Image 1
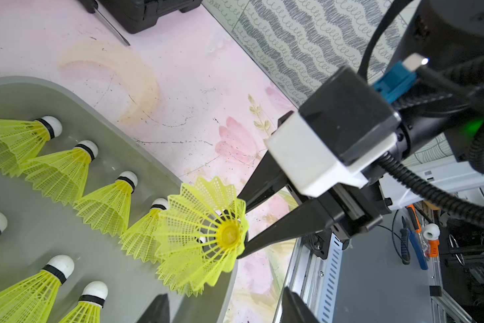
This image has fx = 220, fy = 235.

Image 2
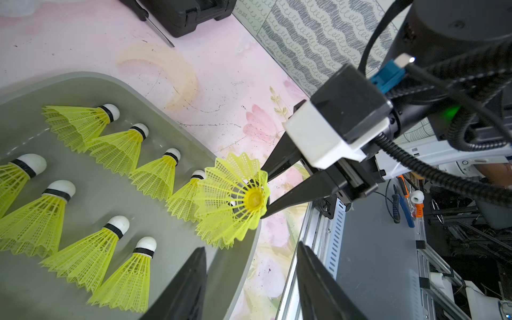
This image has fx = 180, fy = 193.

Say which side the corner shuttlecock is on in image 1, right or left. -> Left.
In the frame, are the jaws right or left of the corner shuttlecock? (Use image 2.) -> Right.
